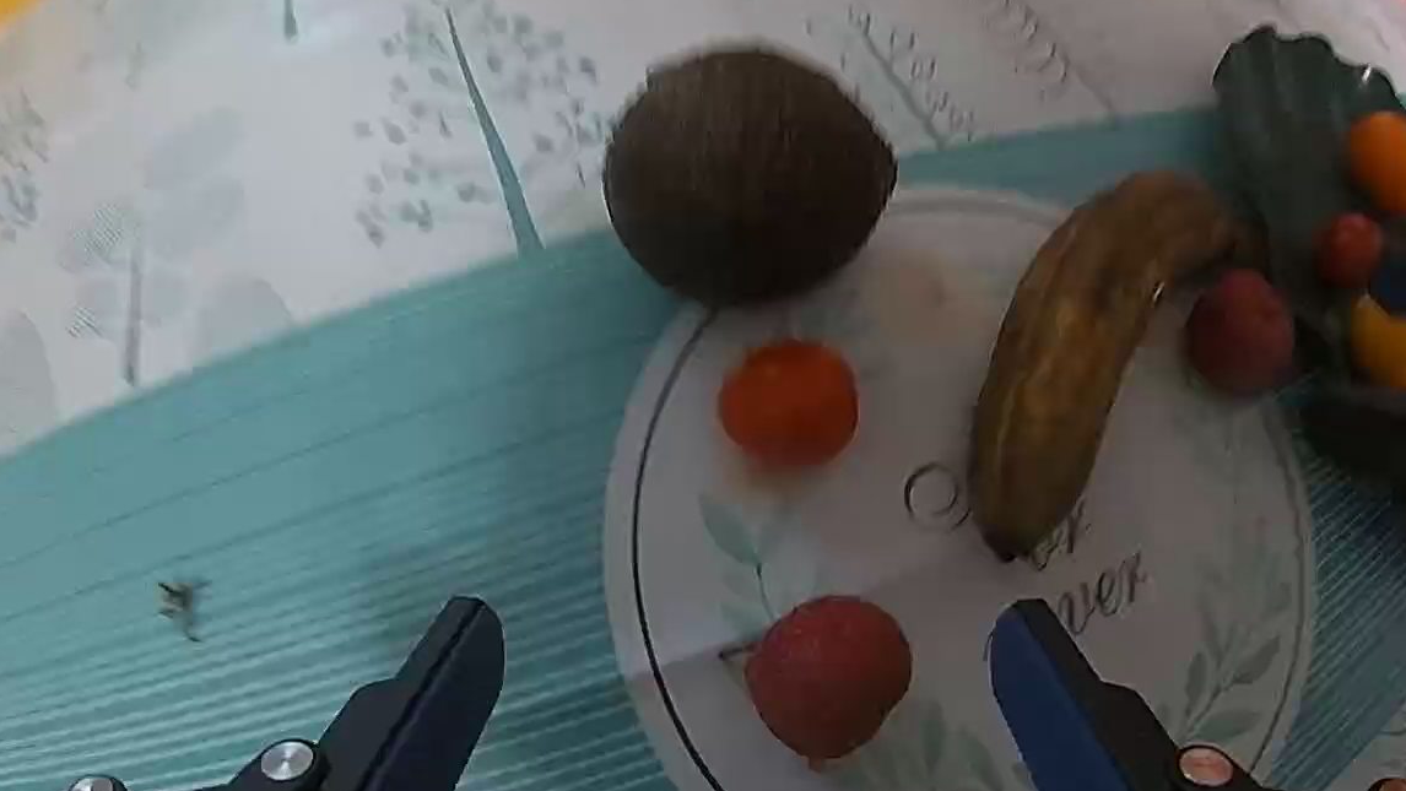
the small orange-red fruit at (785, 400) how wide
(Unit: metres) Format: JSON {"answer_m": 0.03}
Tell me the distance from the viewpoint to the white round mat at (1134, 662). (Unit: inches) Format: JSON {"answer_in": 6}
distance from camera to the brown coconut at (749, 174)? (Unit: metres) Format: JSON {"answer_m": 0.14}
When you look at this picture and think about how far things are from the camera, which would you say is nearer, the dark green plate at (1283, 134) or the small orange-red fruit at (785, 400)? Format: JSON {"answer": "small orange-red fruit"}
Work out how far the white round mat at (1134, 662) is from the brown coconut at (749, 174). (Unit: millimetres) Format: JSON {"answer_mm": 147}
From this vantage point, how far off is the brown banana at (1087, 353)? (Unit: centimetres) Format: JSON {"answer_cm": 16}
